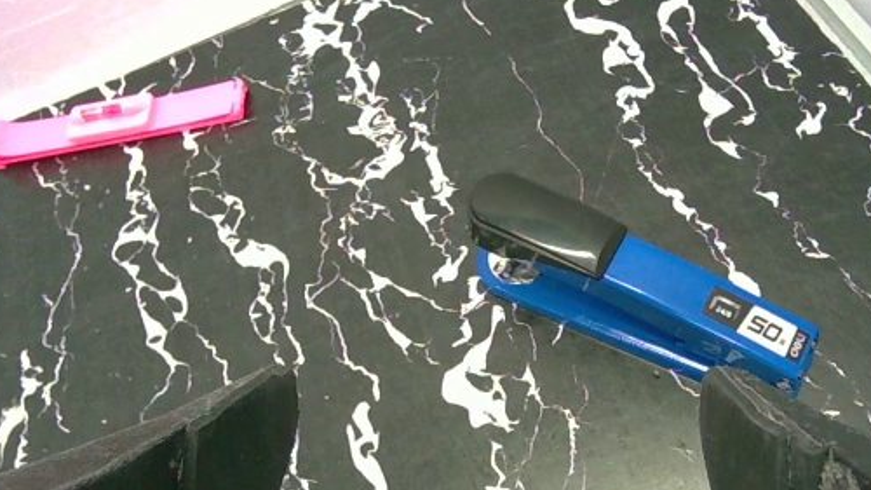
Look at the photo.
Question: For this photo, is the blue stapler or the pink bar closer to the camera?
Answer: blue stapler

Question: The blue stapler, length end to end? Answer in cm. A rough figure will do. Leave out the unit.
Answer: 14

